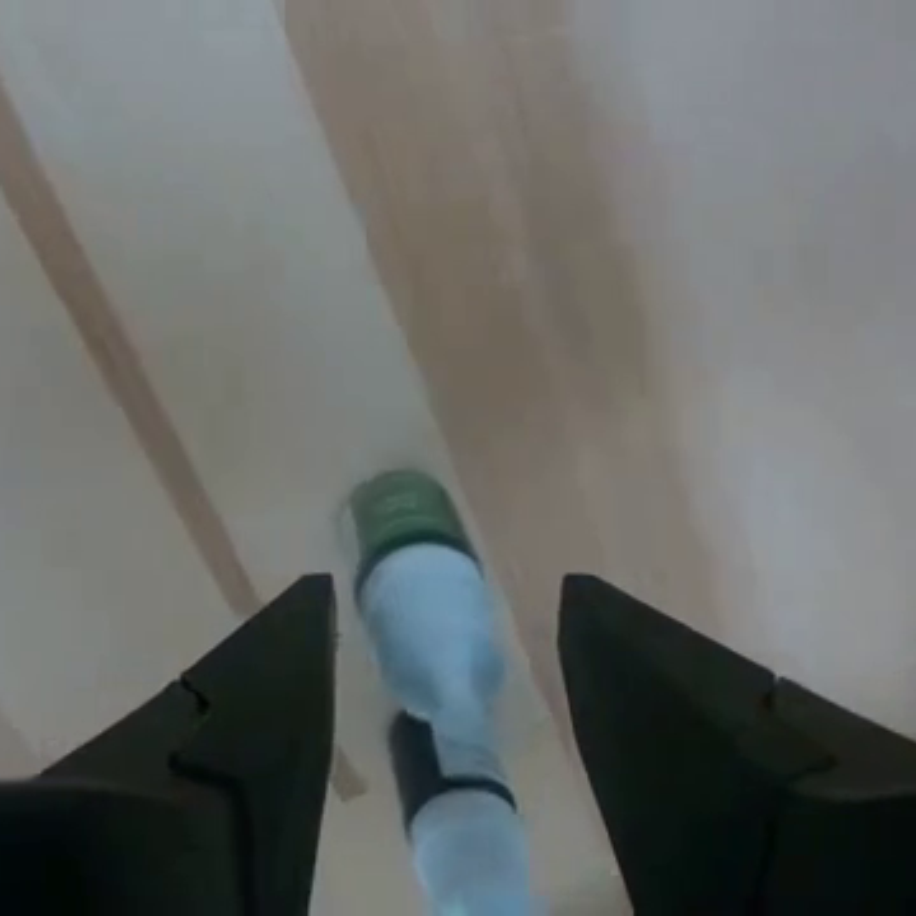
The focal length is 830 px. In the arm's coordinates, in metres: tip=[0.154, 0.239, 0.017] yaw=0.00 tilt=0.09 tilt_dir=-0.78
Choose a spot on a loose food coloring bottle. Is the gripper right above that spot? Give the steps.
Loose food coloring bottle: pixel (418, 601)
Going straight down, the gripper lands at: (444, 587)
Gap right in the picture ≈ -0.004 m
Gap up in the picture ≈ -0.002 m
Picture right, in the arm's axes = (cos(yaw), sin(yaw)) = (cos(0.00), sin(0.00)) = (1.000, 0.000)
Picture up, in the arm's axes = (-sin(yaw), cos(yaw)) = (0.000, 1.000)
Move = gap right · picture right + gap up · picture up = -0.004 · (1.000, 0.000) + (-0.002) · (0.000, 1.000) = (-0.004, -0.002) m
Goal = tip + move = (0.154, 0.239) + (-0.004, -0.002) = (0.150, 0.237) m
Length of the move = √((-0.004)² + (-0.002)²) = 0.004 m
Lined up (within 0.02 m)? 0.004 < 0.02, so yes
